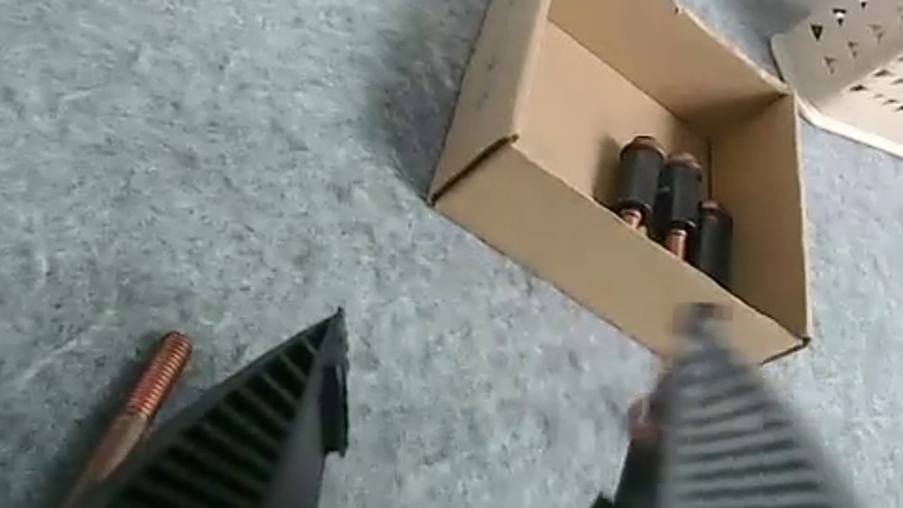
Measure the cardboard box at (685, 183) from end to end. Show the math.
Physical size ≈ 16.5 cm
Opposite edges: (476, 44), (805, 263)
Apparent size = √((805 - 476)² + (263 - 44)²) = 395 px
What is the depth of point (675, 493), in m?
0.088
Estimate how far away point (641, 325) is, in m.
0.342
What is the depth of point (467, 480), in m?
0.275
